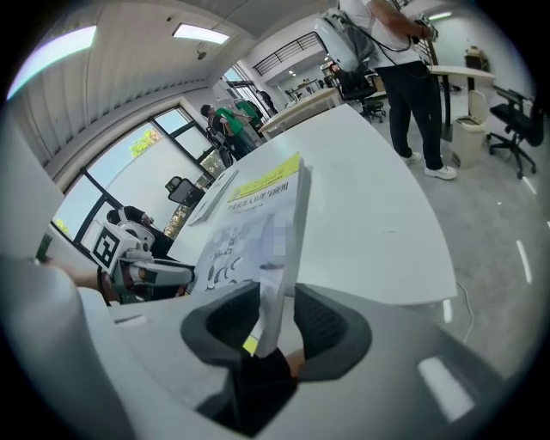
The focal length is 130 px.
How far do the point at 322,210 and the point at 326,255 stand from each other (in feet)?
0.183

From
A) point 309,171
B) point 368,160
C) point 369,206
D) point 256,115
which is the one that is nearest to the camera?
point 369,206

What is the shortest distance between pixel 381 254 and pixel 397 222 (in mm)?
34

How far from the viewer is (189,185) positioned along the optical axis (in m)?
1.967

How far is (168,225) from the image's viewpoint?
75.93 inches

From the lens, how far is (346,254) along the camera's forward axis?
0.102 metres

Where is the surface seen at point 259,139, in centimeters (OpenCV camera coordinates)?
(-47.3, -229.0, 332.5)

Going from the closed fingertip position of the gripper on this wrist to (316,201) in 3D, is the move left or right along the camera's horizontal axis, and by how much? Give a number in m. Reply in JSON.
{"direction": "right", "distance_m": 0.058}

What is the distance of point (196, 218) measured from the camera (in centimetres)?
41.2

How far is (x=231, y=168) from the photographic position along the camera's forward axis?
0.646 meters

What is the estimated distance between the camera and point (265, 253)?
0.150 m

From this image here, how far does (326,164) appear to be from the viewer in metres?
0.195

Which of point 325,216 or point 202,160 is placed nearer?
point 325,216

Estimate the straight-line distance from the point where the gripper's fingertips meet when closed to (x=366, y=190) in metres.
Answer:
0.139

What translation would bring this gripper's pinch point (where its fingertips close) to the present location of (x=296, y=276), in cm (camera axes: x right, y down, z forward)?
(2.6, 0.1, 1.1)

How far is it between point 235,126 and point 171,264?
2.600 meters

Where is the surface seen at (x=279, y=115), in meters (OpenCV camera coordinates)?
(0.038, -1.283, 1.338)

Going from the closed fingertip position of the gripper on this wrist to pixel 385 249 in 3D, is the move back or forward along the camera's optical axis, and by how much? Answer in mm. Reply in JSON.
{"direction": "back", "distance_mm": 22}

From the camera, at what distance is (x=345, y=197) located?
139mm

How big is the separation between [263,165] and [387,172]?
0.319m

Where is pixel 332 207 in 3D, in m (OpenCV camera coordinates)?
(0.064, -0.014, 0.141)

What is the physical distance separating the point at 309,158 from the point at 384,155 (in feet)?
0.438

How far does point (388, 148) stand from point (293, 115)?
1.502m

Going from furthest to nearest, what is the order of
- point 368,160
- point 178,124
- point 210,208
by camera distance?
point 178,124
point 210,208
point 368,160

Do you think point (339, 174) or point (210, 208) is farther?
point (210, 208)

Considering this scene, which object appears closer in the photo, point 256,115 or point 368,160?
point 368,160

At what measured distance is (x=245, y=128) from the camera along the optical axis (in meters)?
2.922
